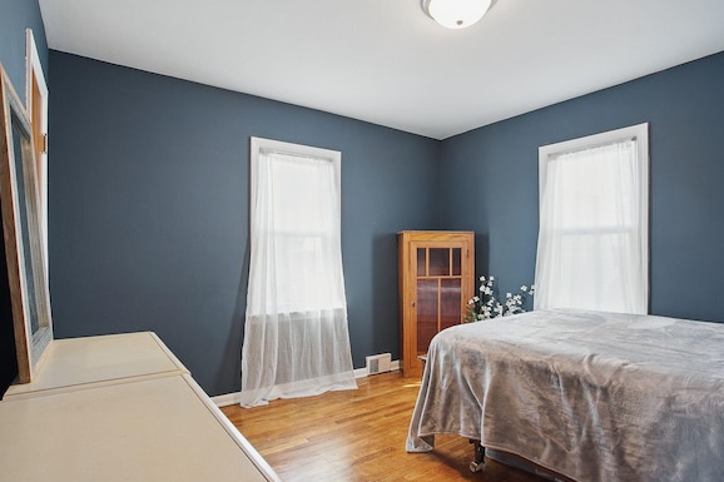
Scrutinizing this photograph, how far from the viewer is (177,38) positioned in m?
2.54

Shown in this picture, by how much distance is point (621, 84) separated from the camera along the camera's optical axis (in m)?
3.16

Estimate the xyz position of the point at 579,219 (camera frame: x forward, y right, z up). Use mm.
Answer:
(3395, 1859, 180)

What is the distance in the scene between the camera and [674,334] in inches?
84.8

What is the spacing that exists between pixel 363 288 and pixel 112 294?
2.15 metres

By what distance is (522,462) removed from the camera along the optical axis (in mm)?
1993

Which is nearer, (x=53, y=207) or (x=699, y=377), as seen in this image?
(x=699, y=377)

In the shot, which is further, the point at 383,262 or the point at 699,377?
the point at 383,262

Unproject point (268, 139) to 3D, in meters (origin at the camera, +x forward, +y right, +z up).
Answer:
(3.49, -0.80, 0.87)

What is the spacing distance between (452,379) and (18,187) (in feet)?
6.81

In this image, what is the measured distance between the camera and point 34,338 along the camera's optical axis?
1.36m

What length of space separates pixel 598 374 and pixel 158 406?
1649 millimetres

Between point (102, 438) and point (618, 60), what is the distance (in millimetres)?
3448

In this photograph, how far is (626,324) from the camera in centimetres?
245

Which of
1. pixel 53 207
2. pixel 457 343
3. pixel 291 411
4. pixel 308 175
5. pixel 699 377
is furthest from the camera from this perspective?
pixel 308 175

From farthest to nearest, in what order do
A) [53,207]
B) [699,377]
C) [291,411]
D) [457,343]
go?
[291,411] > [53,207] > [457,343] > [699,377]

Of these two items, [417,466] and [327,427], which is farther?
[327,427]

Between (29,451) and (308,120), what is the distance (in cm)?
331

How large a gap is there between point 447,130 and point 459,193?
2.31 ft

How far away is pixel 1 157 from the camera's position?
1.12 metres

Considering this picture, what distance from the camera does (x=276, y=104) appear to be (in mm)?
3559

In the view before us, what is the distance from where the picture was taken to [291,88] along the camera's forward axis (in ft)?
10.8

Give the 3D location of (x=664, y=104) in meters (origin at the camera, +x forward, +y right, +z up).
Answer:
(2.93, 2.23, 1.00)
